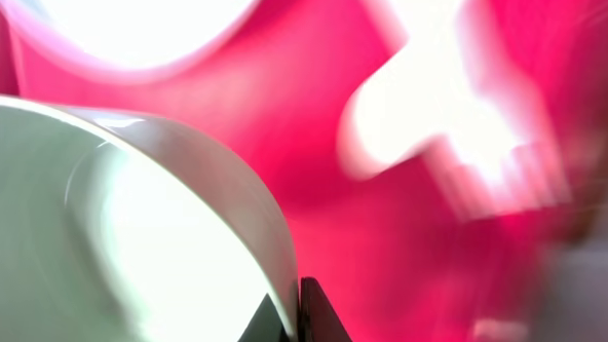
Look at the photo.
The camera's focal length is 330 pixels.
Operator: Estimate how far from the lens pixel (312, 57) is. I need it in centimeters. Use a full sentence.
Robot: The camera sees pixel (312, 57) at a depth of 15.6 cm.
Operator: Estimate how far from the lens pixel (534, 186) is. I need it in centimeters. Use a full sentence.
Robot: The camera sees pixel (534, 186) at a depth of 14.6 cm.
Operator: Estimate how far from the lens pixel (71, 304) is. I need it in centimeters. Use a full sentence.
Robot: The camera sees pixel (71, 304) at a depth of 11.8 cm.
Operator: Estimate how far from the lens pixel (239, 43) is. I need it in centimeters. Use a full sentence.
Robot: The camera sees pixel (239, 43) at a depth of 16.3 cm.
